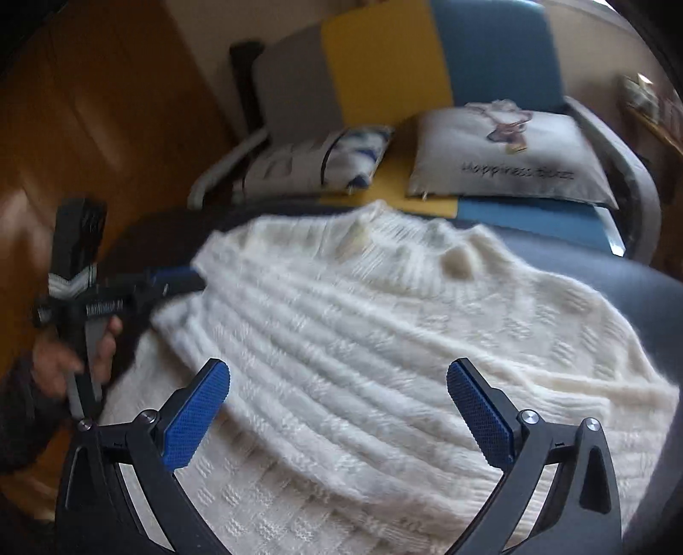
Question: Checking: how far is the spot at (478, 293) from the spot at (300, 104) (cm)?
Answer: The distance is about 95.0 cm.

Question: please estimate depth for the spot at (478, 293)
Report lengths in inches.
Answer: 6.4 in or so.

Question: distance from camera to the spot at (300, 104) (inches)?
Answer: The camera is 31.3 in from the spot at (300, 104).

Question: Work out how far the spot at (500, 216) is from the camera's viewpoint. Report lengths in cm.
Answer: It's about 44.6 cm away.

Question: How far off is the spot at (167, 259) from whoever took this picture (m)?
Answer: The depth is 0.420 m.

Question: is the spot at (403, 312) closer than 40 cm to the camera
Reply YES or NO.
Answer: YES.

